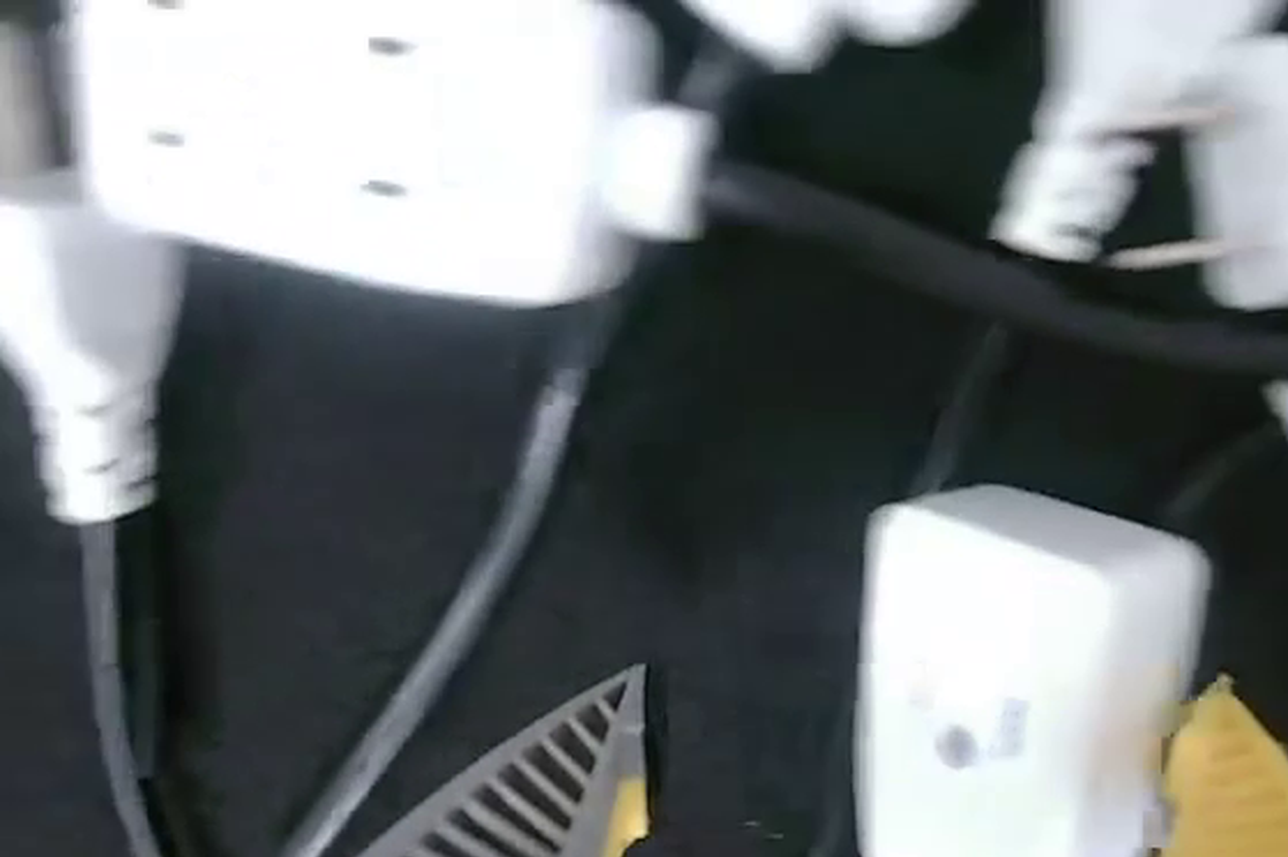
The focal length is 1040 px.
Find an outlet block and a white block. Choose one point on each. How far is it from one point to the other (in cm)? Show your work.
Outlet block: pixel (346, 139), depth ≈ 9.9 cm
White block: pixel (1028, 715), depth ≈ 11.0 cm
Difference across the image ≈ 8.8 cm
Depth difference = 11.0 - 9.9 = 1.1 cm
Total distance = √(difference across the image² + depth difference²) = √(8.8² + 1.1²) = 8.9 cm
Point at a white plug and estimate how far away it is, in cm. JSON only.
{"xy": [93, 346], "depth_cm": 11.3}
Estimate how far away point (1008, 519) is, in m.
0.114
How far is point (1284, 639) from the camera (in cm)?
13.2
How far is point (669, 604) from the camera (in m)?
0.133
